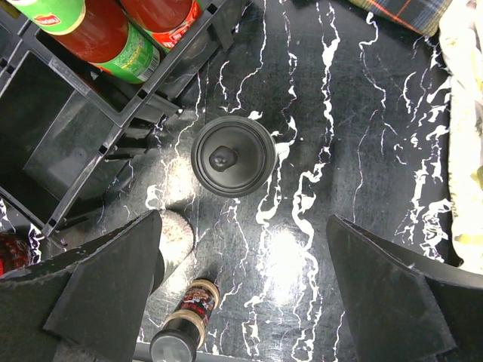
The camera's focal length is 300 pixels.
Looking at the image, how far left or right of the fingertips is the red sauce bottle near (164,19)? left: 58 millimetres
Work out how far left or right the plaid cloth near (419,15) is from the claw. right: 160 millimetres
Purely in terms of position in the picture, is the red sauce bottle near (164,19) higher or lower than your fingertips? higher
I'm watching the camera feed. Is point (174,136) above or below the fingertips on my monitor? above
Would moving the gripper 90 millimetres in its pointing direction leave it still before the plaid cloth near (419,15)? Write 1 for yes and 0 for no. 1
